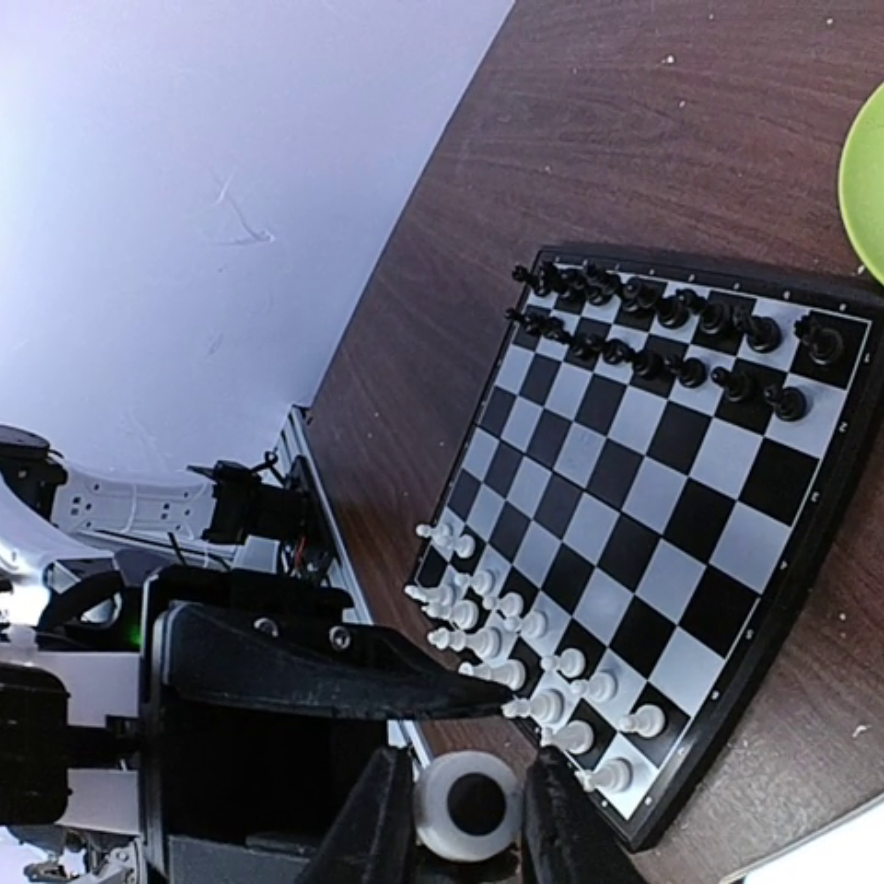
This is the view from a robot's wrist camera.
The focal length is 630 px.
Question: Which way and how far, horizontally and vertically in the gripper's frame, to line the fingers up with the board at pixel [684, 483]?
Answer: Right by 108 millimeters, down by 51 millimeters

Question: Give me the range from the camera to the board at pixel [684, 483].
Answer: 292 millimeters

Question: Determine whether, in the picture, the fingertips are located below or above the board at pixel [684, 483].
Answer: Below

